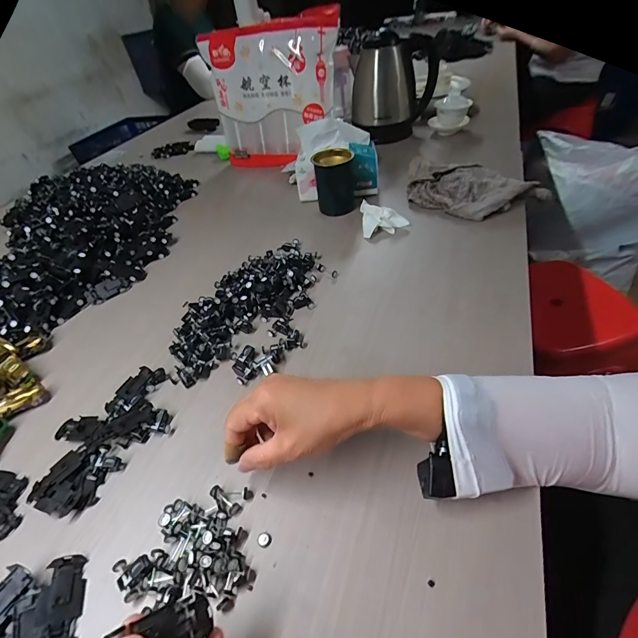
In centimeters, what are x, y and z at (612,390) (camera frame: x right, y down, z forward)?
(24.6, 6.0, 30.5)

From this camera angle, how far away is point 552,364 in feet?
2.44

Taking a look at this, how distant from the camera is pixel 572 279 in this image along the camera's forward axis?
854 millimetres

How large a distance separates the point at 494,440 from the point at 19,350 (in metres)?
0.61

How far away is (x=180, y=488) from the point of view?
0.35 meters

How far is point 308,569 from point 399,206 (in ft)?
1.92

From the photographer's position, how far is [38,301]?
54.6 centimetres

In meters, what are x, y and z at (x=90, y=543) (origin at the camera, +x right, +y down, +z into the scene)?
(-0.204, 0.201, 0.326)

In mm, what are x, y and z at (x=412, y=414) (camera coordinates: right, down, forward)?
(75, 78, 295)

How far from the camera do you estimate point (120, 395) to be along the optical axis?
0.43m

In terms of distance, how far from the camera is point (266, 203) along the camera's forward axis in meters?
0.84

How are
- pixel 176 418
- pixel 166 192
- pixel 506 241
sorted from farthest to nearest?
pixel 166 192 → pixel 506 241 → pixel 176 418

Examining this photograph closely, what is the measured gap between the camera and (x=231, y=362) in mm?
454

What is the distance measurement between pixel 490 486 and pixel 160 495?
29.8cm

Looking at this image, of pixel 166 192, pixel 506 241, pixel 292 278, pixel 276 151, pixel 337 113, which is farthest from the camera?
pixel 337 113

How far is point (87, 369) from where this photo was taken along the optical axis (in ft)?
1.61

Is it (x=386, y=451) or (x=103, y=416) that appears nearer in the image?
(x=386, y=451)

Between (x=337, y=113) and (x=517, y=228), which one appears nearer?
(x=517, y=228)

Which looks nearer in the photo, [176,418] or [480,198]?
[176,418]

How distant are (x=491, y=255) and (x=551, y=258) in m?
0.59

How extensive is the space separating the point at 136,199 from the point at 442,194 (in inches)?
24.11

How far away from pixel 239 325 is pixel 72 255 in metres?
0.32

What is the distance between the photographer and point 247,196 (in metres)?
0.86
